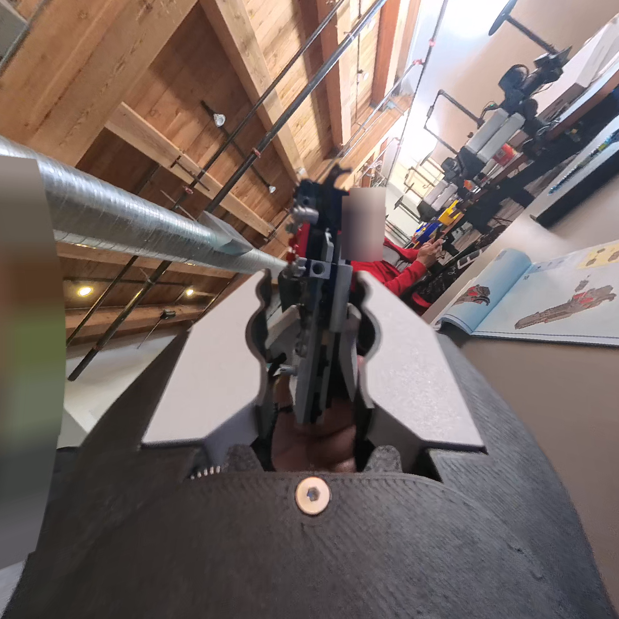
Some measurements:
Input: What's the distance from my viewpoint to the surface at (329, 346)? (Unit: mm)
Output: 145 mm
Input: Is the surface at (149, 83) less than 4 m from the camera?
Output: Yes
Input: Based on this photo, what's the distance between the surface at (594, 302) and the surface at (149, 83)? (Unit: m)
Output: 3.331 m
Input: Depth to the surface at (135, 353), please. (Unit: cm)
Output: 499.2 cm
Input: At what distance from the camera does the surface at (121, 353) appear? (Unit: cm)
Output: 479.5 cm
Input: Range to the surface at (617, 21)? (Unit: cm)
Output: 103.5 cm
